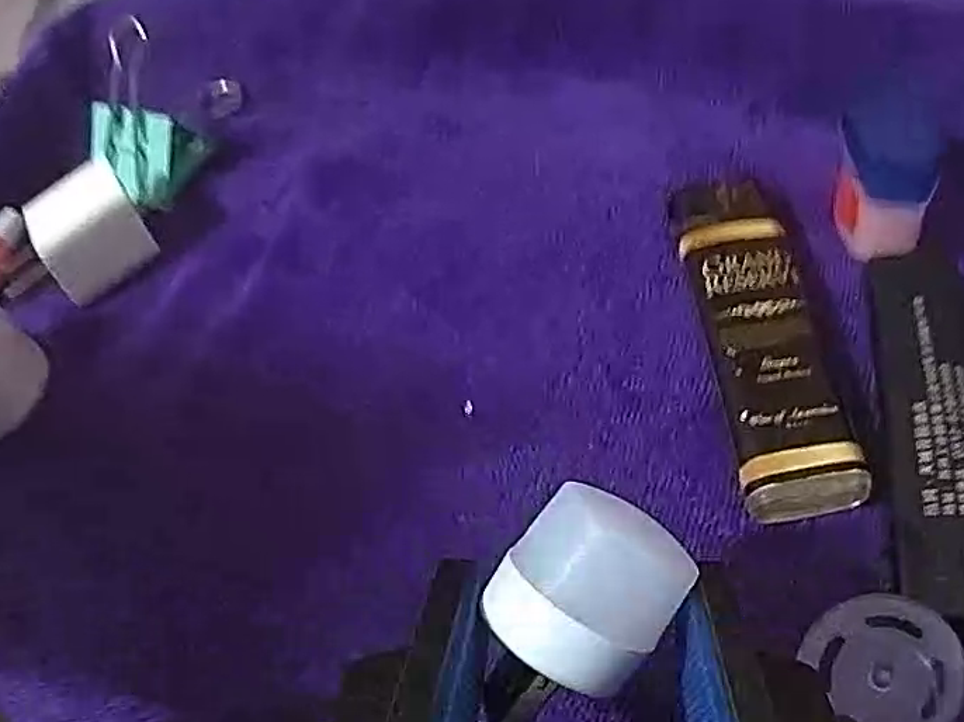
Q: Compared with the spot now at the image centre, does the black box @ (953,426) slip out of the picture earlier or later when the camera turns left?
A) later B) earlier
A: B
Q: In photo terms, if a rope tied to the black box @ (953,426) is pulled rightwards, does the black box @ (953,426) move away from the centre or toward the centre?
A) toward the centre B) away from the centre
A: B
